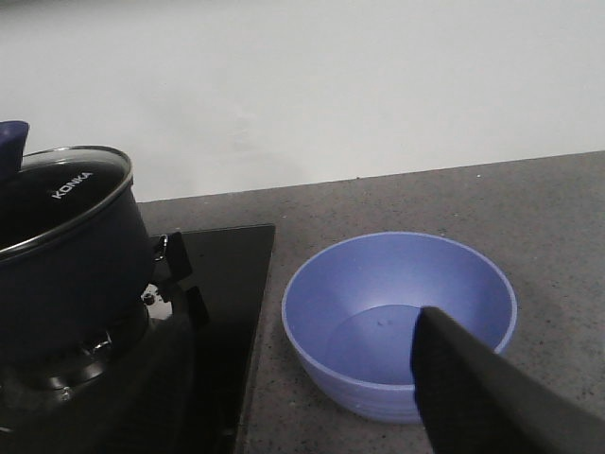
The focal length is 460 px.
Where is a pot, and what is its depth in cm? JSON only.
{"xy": [77, 251], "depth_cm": 29.5}
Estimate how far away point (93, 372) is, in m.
0.350
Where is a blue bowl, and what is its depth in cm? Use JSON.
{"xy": [354, 300], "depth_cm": 38.0}
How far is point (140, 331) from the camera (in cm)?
38.7
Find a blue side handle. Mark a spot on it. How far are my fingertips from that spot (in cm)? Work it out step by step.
Where the fingertips would meet: at (308, 342), depth ≈ 11.7 cm
Blue side handle: at (13, 131), depth ≈ 32.2 cm
Ahead = object depth − fingertip depth = 32.2 − 11.7 = 20.5 cm
Right of the fingertips ≈ -20.2 cm
Down from the fingertips ≈ -9.0 cm
Total distance = √(ahead² + right² + down²) = √(20.5² + (-20.2)² + (-9.0)²) = 30.2 cm
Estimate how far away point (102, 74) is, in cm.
54.7
